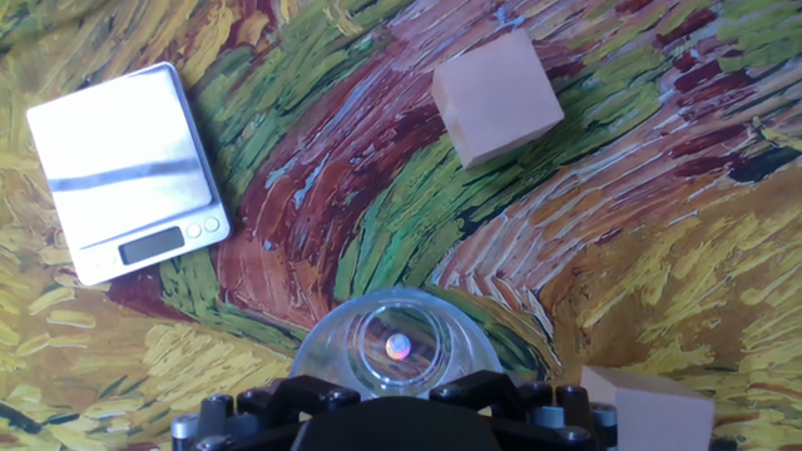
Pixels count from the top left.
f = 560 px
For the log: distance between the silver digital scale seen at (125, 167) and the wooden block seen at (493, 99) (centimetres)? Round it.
about 24 cm
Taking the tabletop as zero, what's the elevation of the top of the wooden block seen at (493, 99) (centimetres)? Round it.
about 6 cm
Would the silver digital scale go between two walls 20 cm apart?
yep
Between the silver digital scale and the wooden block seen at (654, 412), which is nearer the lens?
the wooden block
